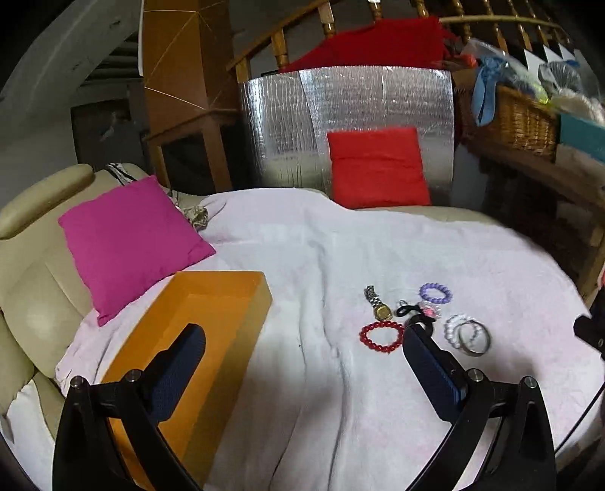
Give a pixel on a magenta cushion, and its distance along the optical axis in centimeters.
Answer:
[129, 246], 47.2 centimeters

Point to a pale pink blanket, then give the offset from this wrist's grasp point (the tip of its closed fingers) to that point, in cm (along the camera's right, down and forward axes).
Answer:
[340, 257], offset (8.4, -3.9, 37.0)

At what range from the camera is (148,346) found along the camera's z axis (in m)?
0.324

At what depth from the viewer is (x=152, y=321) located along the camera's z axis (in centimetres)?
34.4

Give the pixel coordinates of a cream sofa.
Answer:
(27, 287)

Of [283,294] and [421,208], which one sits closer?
[283,294]

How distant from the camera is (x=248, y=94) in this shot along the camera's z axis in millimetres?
892

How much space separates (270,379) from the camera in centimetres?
27.9

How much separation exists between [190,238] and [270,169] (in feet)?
2.188

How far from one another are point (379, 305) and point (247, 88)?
1.108 metres

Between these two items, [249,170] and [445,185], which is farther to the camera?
[249,170]

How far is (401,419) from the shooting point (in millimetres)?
203

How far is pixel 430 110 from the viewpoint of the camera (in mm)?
764

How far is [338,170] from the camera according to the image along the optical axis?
899mm

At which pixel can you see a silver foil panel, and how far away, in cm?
(348,113), 88.1 cm

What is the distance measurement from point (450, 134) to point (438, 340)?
99.0cm

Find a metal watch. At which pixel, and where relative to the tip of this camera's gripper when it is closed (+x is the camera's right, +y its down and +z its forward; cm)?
(377, 303), offset (12.2, 3.7, 22.8)

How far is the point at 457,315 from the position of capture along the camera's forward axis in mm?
300

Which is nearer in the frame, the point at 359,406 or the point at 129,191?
the point at 359,406

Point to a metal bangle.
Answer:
[468,334]

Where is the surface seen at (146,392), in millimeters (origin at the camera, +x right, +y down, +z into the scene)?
(-53, 45, 56)

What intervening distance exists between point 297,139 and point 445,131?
27.86 inches

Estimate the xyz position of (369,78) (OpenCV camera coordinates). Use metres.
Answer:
(0.295, -0.795, 0.759)
